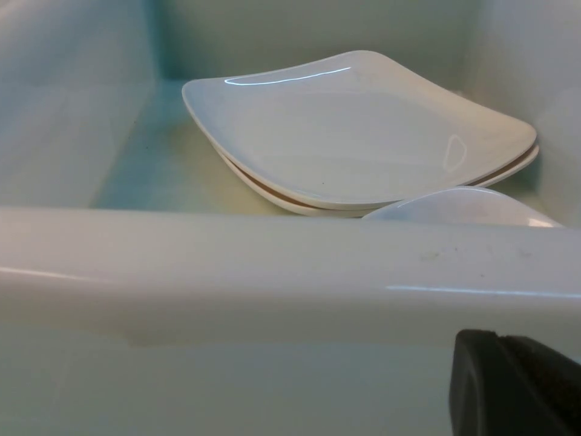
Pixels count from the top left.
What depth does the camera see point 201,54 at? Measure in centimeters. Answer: 57.8 centimeters
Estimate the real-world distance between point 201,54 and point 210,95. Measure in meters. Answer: 0.115 meters
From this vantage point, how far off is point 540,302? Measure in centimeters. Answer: 13.1 centimeters
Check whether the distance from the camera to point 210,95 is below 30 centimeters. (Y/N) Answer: N
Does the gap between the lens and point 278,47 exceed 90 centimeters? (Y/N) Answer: N
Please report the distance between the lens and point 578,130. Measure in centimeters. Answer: 36.5 centimeters
